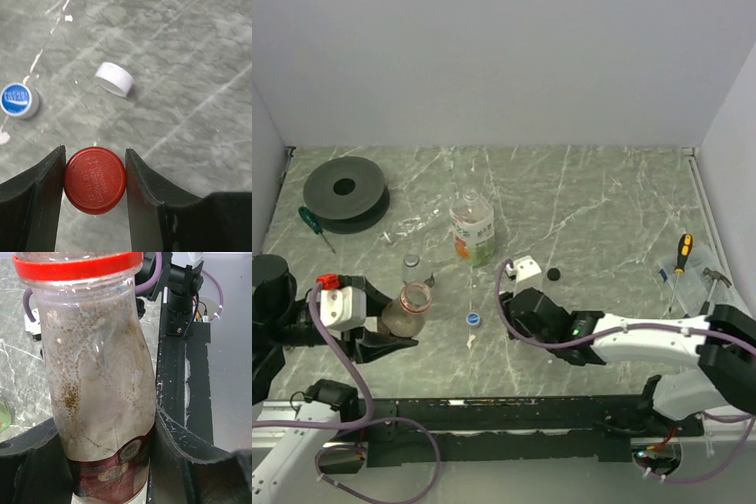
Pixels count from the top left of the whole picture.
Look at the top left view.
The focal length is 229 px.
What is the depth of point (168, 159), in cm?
19.5
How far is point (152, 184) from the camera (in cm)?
8.6
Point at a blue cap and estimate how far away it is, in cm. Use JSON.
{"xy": [19, 99], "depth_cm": 19.2}
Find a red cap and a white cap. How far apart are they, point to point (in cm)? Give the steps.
Red cap: at (94, 180), depth ≈ 13.6 cm
White cap: at (115, 78), depth ≈ 17.3 cm
Offset in the image plane ≈ 6.9 cm
Depth offset = 17.3 - 13.6 = 3.7 cm
Straight-line distance = √(offset in the image plane² + depth offset²) = √(6.9² + 3.7²) = 7.8 cm
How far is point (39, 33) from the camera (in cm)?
21.1
